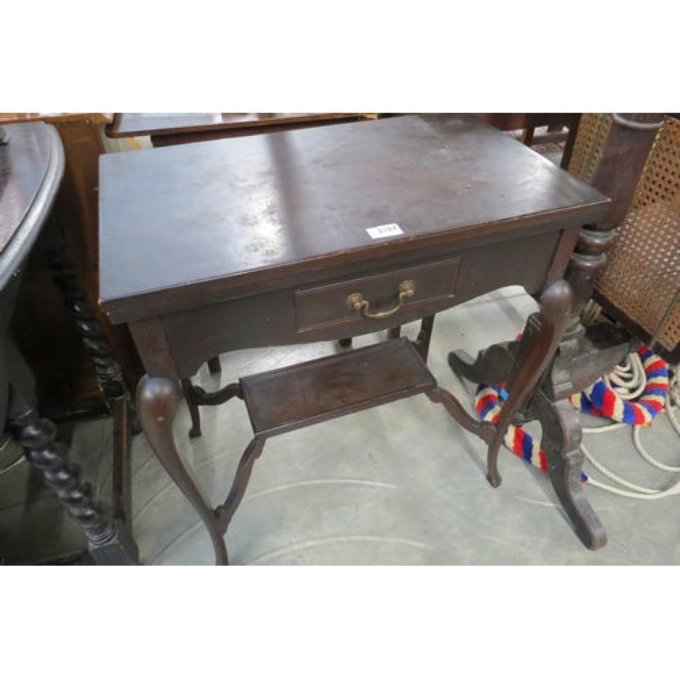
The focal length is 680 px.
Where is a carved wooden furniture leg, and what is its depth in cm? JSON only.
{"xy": [63, 471], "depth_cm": 96.6}
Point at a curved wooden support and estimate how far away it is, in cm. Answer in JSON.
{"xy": [533, 363], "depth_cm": 107.1}
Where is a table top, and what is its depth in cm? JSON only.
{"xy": [316, 200], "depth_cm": 89.4}
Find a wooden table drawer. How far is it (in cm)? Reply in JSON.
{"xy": [376, 294], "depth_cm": 87.7}
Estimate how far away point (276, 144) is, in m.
1.03
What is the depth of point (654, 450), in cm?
139.0
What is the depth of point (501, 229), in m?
0.86
